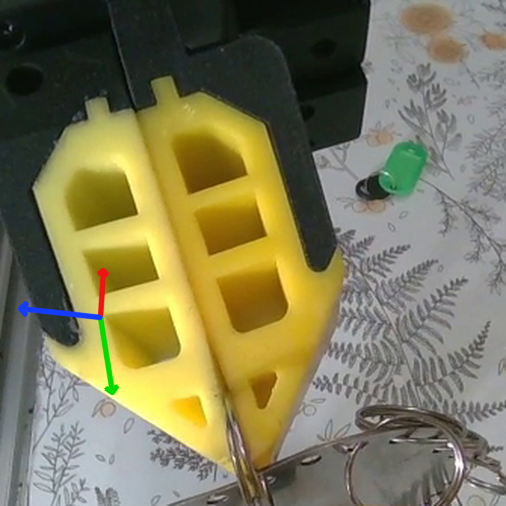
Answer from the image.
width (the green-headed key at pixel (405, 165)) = 25mm.
